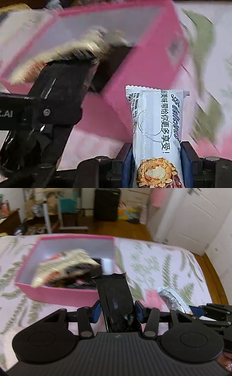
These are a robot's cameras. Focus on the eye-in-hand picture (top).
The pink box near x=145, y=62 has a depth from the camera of 13 inches.
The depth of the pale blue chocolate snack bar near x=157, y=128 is 5 inches.
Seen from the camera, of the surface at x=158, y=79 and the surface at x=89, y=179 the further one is the surface at x=158, y=79.
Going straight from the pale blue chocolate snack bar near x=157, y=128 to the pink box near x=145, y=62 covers 8 inches.
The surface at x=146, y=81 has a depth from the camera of 13 inches.
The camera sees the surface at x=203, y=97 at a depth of 14 inches.
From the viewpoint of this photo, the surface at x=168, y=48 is 15 inches away.
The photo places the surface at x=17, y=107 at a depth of 5 inches.
